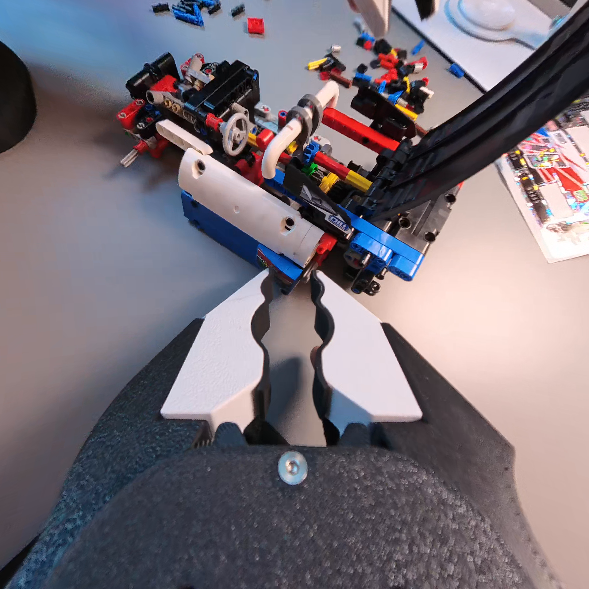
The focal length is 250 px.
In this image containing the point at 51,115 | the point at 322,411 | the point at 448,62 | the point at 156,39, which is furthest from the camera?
the point at 448,62

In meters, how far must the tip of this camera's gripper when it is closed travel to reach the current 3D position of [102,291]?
0.13

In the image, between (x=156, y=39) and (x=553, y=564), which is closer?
(x=553, y=564)

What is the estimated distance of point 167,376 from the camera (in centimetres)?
7.2

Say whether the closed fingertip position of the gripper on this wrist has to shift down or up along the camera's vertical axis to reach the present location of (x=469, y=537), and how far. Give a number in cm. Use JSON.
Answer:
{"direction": "down", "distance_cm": 5.5}

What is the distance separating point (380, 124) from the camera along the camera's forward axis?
0.16m

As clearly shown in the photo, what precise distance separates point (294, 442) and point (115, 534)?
0.390 feet

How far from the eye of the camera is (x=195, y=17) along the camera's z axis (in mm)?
243

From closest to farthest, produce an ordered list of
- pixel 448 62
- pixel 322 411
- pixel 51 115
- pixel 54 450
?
1. pixel 322 411
2. pixel 54 450
3. pixel 51 115
4. pixel 448 62

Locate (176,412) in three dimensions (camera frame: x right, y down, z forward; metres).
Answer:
(-0.030, 0.030, 0.063)

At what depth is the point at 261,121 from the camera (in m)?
0.19

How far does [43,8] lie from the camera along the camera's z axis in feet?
0.77

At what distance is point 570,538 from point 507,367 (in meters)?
0.10

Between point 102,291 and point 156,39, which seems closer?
point 102,291

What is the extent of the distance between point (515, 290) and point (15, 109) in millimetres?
401

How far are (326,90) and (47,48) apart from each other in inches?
10.66

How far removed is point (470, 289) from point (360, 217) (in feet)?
0.37

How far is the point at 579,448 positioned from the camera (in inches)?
6.20

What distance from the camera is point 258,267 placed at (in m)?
0.18

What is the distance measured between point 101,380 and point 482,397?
0.24 metres

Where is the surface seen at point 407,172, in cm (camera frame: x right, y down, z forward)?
(6.0, -6.4, 13.0)

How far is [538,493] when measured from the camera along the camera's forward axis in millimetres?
148

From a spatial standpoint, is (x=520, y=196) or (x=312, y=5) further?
(x=312, y=5)

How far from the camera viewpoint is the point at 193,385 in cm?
7.0

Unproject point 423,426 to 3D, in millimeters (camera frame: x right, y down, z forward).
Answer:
(32, 33, 61)

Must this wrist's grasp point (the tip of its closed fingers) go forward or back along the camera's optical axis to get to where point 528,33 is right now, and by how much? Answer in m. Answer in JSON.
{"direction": "forward", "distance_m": 0.122}

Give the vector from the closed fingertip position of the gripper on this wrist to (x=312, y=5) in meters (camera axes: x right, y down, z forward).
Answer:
(0.019, -0.304, 0.119)
